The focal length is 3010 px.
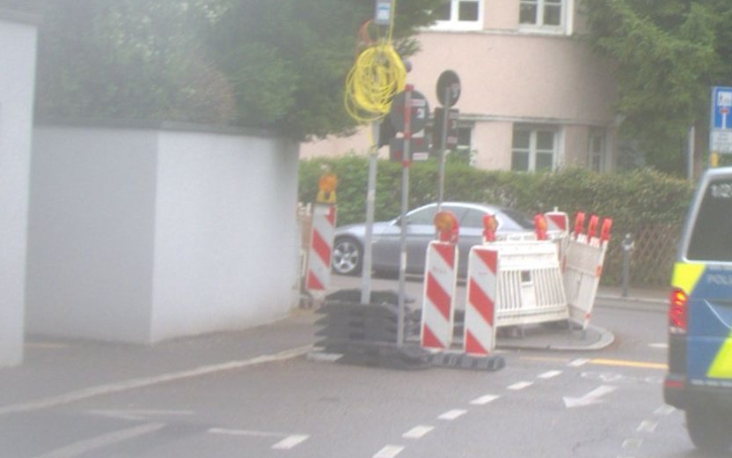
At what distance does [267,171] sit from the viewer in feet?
102

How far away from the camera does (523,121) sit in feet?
182

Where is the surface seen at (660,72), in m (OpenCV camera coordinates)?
(5.38, -2.84, 55.23)

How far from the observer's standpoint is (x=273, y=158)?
1234 inches

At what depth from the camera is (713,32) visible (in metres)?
53.3

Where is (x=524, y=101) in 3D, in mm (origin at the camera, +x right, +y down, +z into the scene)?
(2919, -2325, 55545)

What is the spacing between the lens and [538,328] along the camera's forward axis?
33.0 meters

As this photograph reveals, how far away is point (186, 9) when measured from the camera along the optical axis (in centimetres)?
2865

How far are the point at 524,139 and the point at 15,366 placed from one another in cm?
3234

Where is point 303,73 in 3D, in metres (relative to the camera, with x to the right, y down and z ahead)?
(-0.64, -1.59, 31.07)

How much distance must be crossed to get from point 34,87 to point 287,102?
727cm

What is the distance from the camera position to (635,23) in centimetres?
5486

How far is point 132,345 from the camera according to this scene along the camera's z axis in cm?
2743

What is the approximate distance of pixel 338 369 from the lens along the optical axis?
88.2 feet
